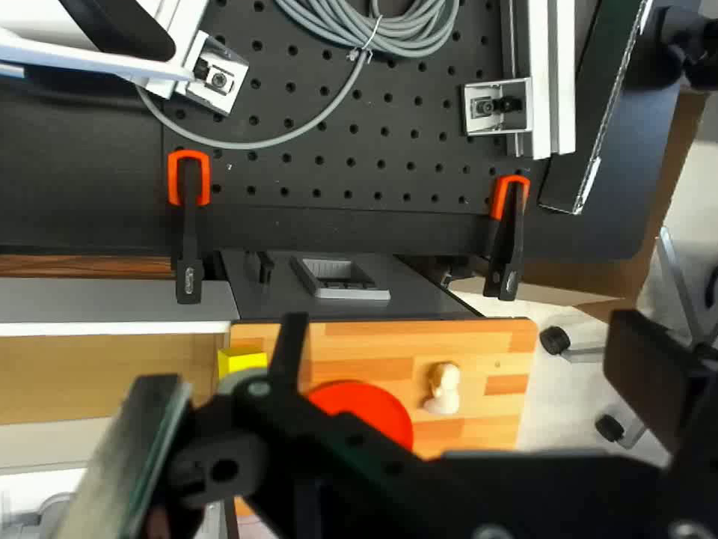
- Point (402, 323) is less than 100 cm from camera, true? Yes or no?
- yes
- How far away from the viewer does the pegboard at (354, 180) sit in centimeters? Write skip for anything that's not in the picture.
- about 50.9 cm
